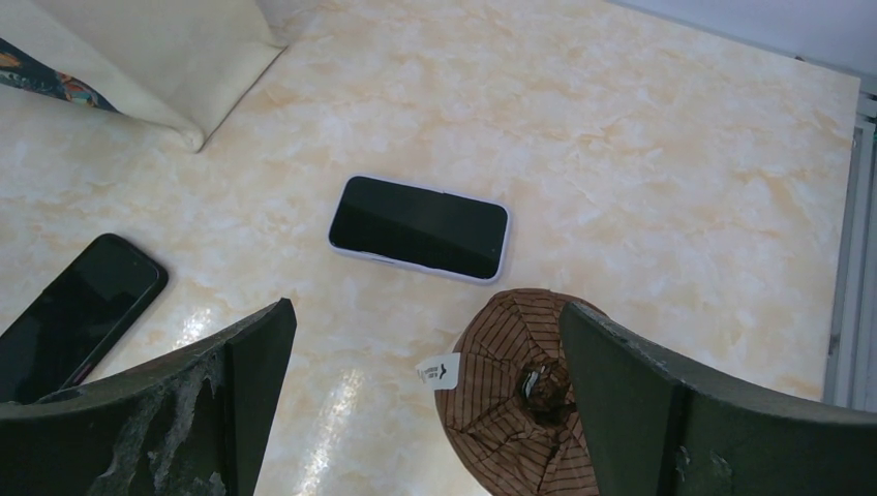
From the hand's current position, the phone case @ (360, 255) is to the left.
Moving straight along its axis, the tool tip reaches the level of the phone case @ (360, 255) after 16.3 cm.
